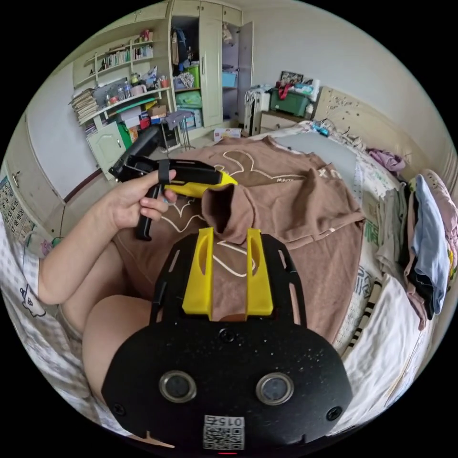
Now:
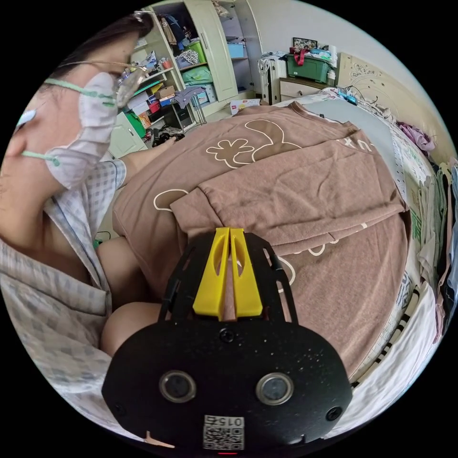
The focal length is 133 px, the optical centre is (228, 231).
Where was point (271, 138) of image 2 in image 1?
[243, 166]
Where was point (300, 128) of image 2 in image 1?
[268, 158]
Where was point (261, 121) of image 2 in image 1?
[236, 152]
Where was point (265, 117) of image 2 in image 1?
[241, 148]
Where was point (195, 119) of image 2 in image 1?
[180, 141]
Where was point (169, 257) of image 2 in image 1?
[154, 251]
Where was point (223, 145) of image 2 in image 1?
hidden
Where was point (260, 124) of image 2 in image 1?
[236, 154]
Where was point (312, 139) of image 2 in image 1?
[276, 168]
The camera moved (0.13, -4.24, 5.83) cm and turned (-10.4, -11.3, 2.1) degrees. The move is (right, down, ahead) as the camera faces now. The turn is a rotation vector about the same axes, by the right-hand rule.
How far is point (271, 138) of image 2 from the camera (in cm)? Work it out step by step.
Same point in image 1: (243, 166)
Lens distortion: too large to triangulate
Depth ≈ 28.8 cm
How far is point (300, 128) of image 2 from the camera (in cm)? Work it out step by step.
Same point in image 1: (268, 158)
Lens distortion: too large to triangulate
Depth ≈ 29.8 cm
